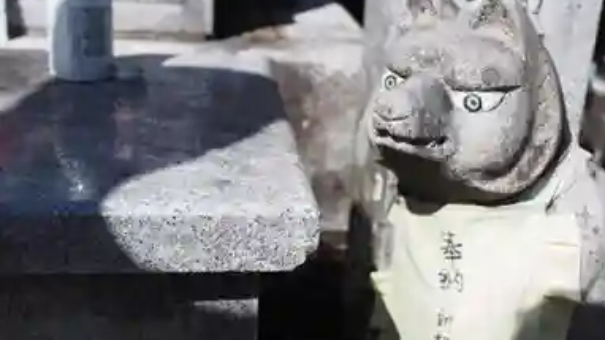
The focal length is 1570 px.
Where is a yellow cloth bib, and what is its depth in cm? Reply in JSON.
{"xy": [477, 309], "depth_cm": 154.2}
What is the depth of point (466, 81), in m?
1.466
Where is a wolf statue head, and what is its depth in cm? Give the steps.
Pixel: (464, 100)
Edge pixels: (461, 201), (468, 8)
Size in pixels = √((468 − 461)² + (201 − 8)²) = 193 px
True size ≈ 18.3 cm
Distance = focal length × true size / size in pixels = 1570 × 18.3 / 193 = 148.9 cm
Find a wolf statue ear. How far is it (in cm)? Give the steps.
Pixel: (502, 15)
Edge pixels: (480, 2), (529, 29)
Size in pixels = √((529 − 480)² + (29 − 2)²) = 56 px
True size ≈ 5.3 cm
Distance = focal length × true size / size in pixels = 1570 × 5.3 / 56 = 148.6 cm
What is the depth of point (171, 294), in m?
1.327
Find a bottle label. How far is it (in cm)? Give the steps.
Pixel: (91, 30)
Edge pixels: (87, 7), (92, 57)
Size in pixels = √((92 − 87)² + (57 − 7)²) = 50 px
True size ≈ 4.9 cm
Distance = focal length × true size / size in pixels = 1570 × 4.9 / 50 = 153.9 cm
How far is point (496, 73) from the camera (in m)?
1.464
